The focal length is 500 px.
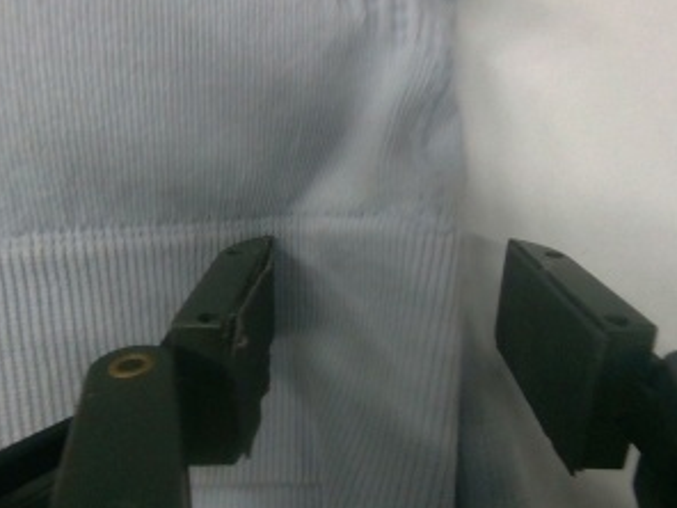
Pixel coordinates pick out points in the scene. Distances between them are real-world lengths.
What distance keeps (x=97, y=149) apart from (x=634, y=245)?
0.135 m

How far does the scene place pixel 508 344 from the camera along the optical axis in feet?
0.329

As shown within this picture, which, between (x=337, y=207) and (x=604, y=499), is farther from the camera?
(x=337, y=207)

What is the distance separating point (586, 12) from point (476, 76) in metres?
0.041

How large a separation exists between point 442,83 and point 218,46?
58 mm

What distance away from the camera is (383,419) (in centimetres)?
10.2

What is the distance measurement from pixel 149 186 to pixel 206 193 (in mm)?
14

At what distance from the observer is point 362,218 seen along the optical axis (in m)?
0.117

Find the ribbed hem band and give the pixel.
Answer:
(26, 321)

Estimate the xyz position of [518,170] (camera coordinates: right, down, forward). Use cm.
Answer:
(4.8, -2.3, 13.4)

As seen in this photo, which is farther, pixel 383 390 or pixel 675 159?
pixel 675 159

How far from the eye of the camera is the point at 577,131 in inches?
5.37

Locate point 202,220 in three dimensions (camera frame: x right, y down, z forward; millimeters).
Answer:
(-34, -8, 126)

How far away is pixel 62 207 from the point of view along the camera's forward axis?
123mm

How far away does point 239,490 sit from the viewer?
107 millimetres

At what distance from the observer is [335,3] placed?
0.127 m

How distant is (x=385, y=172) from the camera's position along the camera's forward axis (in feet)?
0.395

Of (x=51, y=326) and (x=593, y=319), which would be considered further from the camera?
(x=51, y=326)
